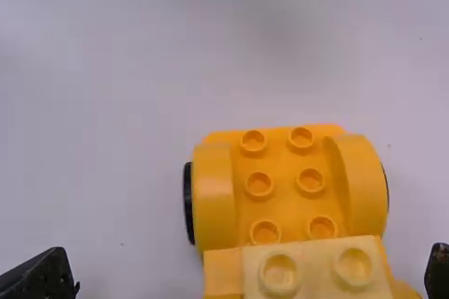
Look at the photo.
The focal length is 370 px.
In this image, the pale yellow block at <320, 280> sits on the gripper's right.
